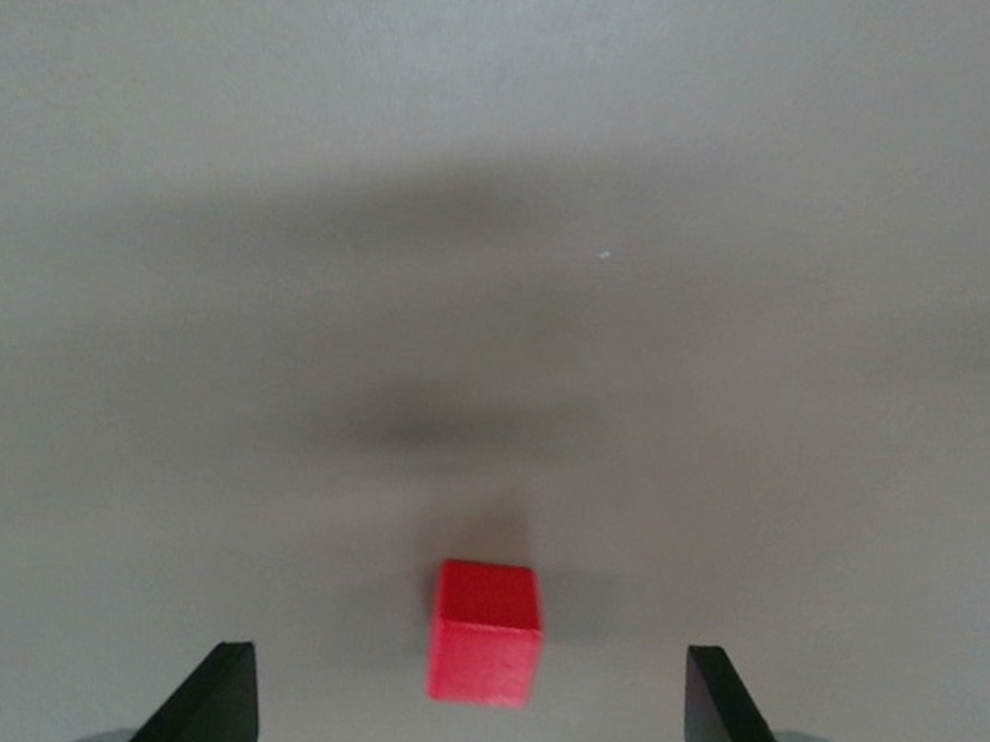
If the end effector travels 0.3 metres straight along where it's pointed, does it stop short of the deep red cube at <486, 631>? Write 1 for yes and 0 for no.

0

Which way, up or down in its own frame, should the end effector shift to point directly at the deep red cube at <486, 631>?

down

